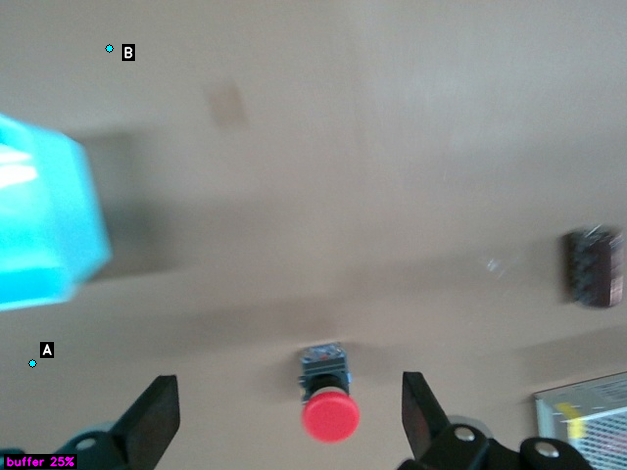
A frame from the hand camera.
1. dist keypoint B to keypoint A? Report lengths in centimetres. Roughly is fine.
26 cm
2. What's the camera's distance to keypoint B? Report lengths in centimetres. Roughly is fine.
26 cm
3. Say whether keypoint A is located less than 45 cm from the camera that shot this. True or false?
true
